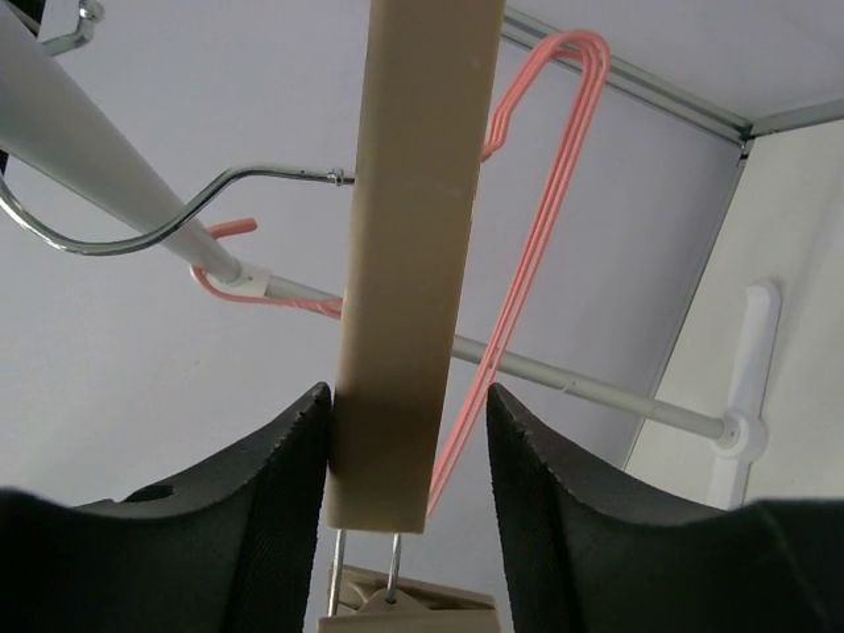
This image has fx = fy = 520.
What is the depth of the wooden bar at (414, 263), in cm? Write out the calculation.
True size ≈ 2.5 cm
Edge pixels: (350, 257), (463, 268)
Apparent size = sqrt((463 - 350)^2 + (268 - 257)^2) = 114 px
Distance = focal length * true size / apparent size = 520 * 2.5 / 114 = 11.4 cm
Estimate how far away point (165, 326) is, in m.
0.690
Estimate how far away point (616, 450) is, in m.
0.823
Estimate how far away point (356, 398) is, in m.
0.124
